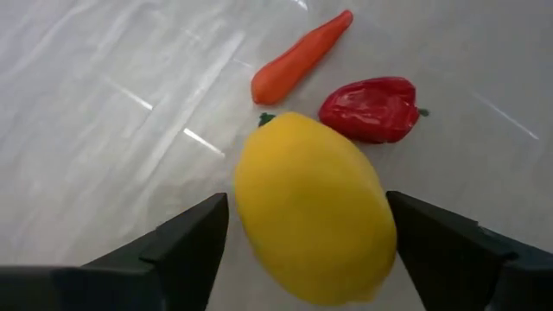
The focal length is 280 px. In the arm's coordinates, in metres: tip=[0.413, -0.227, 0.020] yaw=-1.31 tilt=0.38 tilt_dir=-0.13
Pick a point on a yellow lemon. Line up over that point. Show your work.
Yellow lemon: pixel (315, 207)
Going straight down, the gripper lands at: (304, 207)
Gap right in the image ≈ -0.005 m, ignoring height (the point only appears right of the landing spot because of the viewpoint)
Gap up in the image ≈ 0.005 m
Image right, in the arm's axes = (cos(yaw), sin(yaw)) = (cos(-1.31), sin(-1.31)) = (0.258, -0.966)
Image up, in the arm's axes = (-sin(yaw), cos(yaw)) = (0.966, 0.258)
Move = gap right × image right + gap up × image up = -0.005 × (0.258, -0.966) + 0.005 × (0.966, 0.258) = (0.004, 0.006) m
New position = tip + move = (0.413, -0.227) + (0.004, 0.006) = (0.417, -0.221) m
Length of the move = √(0.004² + 0.006²) = 0.007 m
Lined up already (within 0.02 m)? 0.007 < 0.02, so yes
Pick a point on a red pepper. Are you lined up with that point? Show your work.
Red pepper: pixel (370, 109)
Going straight down, the gripper lands at: (304, 207)
Gap right in the image ≈ 0.023 m
Gap up in the image ≈ 0.037 m
Image right, in the arm's axes = (cos(yaw), sin(yaw)) = (cos(-1.31), sin(-1.31)) = (0.258, -0.966)
Image up, in the arm's axes = (-sin(yaw), cos(yaw)) = (0.966, 0.258)
Move = gap right × image right + gap up × image up = 0.023 × (0.258, -0.966) + 0.037 × (0.966, 0.258) = (0.042, -0.013) m
New position = tip + move = (0.413, -0.227) + (0.042, -0.013) = (0.455, -0.240) m
Length of the move = √(0.042² + (-0.013)²) = 0.044 m
Lined up (within 0.02 m)? 0.044 ≥ 0.02, so no
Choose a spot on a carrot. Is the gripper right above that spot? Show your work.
Carrot: pixel (299, 59)
Going straight down, the gripper lands at: (304, 207)
Gap right in the image ≈ -0.002 m
Gap up in the image ≈ 0.059 m
Image right, in the arm's axes = (cos(yaw), sin(yaw)) = (cos(-1.31), sin(-1.31)) = (0.258, -0.966)
Image up, in the arm's axes = (-sin(yaw), cos(yaw)) = (0.966, 0.258)
Move = gap right × image right + gap up × image up = -0.002 × (0.258, -0.966) + 0.059 × (0.966, 0.258) = (0.056, 0.017) m
New position = tip + move = (0.413, -0.227) + (0.056, 0.017) = (0.469, -0.210) m
Length of the move = √(0.056² + 0.017²) = 0.059 m
Lined up (within 0.02 m)? 0.059 ≥ 0.02, so no
